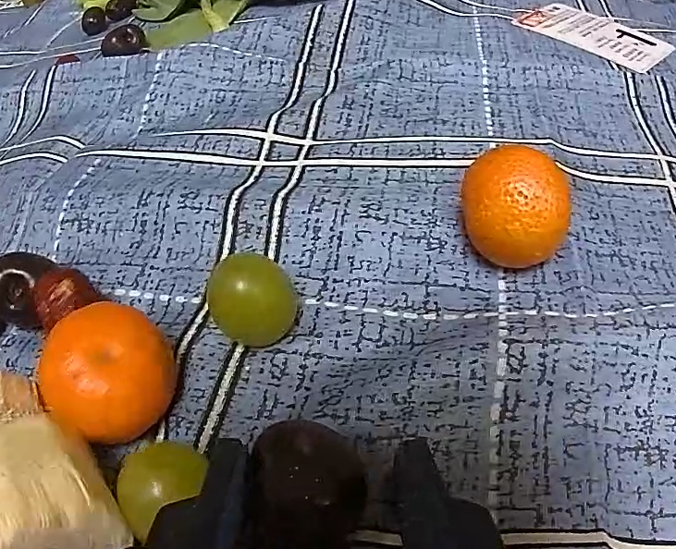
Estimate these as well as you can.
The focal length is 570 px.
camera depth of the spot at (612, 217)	6.9in.
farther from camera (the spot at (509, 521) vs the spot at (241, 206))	The spot at (241, 206).
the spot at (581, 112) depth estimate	8.8in.
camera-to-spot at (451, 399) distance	5.4in.
